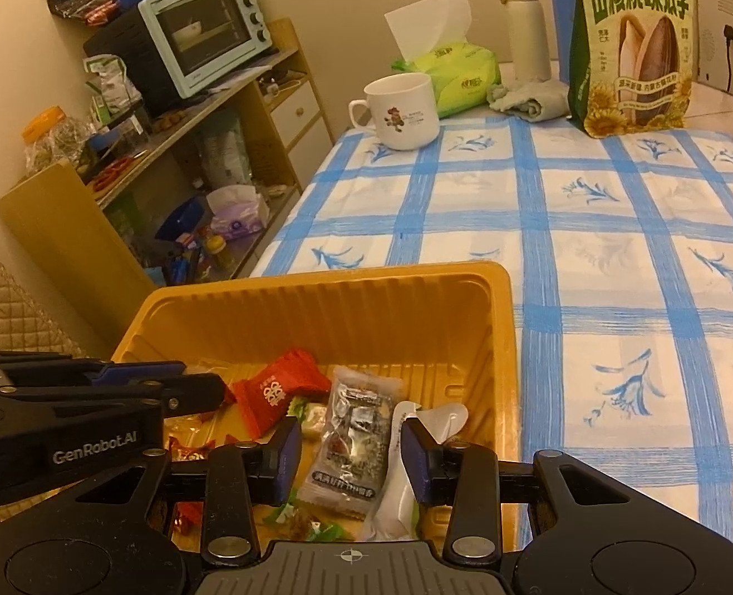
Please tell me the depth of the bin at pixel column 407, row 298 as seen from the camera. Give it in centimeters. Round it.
About 25 centimeters.
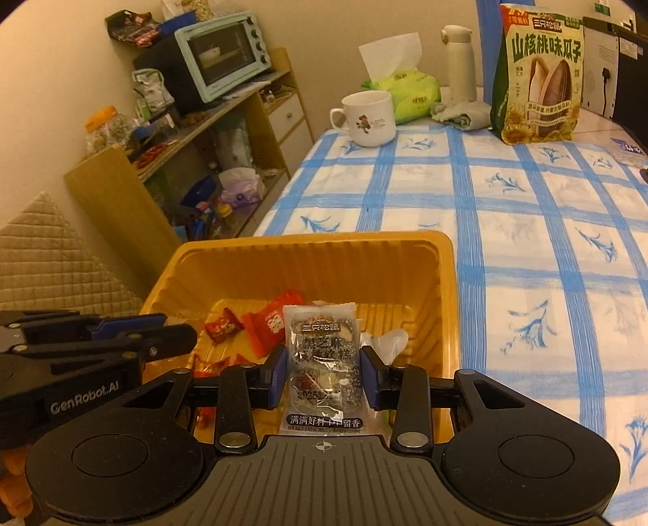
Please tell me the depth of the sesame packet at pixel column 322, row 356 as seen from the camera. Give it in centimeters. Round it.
About 14 centimeters.
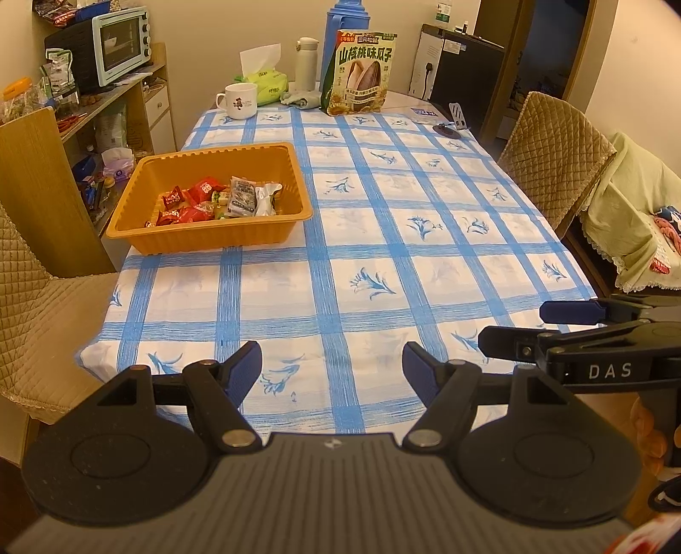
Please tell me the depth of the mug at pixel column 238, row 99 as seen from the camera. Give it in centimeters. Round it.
About 69 centimeters.
